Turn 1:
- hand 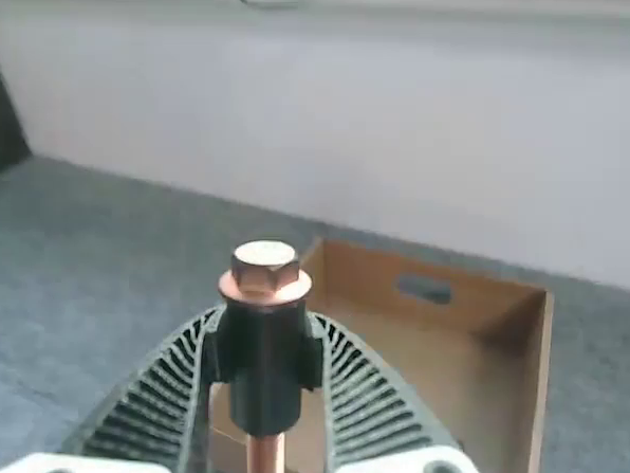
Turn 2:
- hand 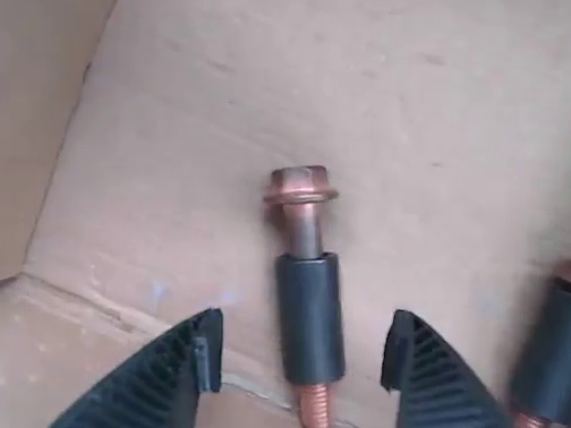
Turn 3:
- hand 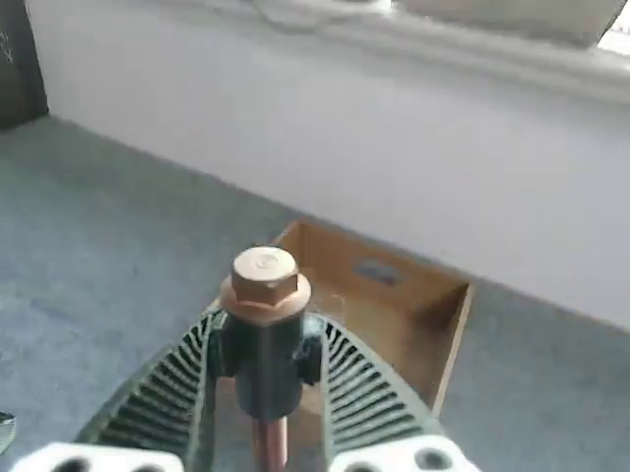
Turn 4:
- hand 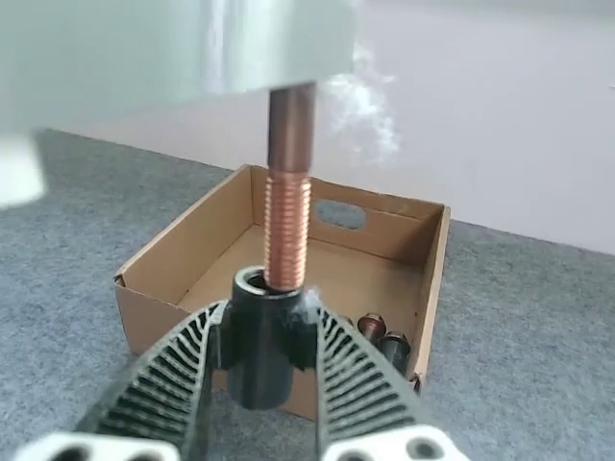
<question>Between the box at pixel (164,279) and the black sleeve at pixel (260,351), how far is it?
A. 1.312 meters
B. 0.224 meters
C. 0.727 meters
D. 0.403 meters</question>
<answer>B. 0.224 meters</answer>
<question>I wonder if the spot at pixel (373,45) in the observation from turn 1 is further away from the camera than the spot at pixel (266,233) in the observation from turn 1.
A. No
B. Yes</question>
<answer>A. No</answer>
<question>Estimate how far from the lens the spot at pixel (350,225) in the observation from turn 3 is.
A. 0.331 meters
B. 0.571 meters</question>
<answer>B. 0.571 meters</answer>
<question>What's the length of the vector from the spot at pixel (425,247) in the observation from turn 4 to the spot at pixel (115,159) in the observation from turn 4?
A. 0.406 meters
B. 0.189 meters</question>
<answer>A. 0.406 meters</answer>
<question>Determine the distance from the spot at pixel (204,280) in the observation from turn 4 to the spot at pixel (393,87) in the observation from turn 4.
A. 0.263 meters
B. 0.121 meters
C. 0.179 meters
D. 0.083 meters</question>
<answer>A. 0.263 meters</answer>
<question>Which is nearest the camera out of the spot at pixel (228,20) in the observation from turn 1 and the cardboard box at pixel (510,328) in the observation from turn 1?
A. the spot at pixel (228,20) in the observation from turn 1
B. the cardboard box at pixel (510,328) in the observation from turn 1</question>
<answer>B. the cardboard box at pixel (510,328) in the observation from turn 1</answer>
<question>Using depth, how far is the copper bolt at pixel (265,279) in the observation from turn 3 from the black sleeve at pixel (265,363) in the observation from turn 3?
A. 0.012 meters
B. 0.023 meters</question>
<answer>B. 0.023 meters</answer>
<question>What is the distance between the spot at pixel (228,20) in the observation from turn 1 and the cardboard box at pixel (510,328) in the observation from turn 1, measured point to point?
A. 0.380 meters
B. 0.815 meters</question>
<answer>A. 0.380 meters</answer>
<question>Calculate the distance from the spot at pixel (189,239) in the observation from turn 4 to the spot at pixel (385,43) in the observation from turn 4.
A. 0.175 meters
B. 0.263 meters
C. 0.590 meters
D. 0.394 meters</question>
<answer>B. 0.263 meters</answer>
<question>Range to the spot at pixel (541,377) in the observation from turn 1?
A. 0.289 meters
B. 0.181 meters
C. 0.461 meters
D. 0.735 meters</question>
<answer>A. 0.289 meters</answer>
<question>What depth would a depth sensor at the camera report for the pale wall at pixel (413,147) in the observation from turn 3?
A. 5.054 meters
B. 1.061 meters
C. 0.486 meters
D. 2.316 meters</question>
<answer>C. 0.486 meters</answer>
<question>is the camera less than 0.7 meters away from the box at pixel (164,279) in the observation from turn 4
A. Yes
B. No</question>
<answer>A. Yes</answer>
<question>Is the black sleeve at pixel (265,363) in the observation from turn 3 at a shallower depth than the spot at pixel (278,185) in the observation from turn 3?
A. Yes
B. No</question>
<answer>A. Yes</answer>
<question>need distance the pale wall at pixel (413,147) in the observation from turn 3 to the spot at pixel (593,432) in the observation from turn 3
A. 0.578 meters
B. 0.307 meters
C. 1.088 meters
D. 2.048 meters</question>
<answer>B. 0.307 meters</answer>
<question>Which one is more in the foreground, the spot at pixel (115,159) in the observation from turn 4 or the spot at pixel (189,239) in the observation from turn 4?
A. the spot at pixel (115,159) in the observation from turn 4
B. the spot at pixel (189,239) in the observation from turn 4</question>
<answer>B. the spot at pixel (189,239) in the observation from turn 4</answer>
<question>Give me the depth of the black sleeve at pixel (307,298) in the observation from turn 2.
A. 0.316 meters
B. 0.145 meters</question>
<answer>B. 0.145 meters</answer>
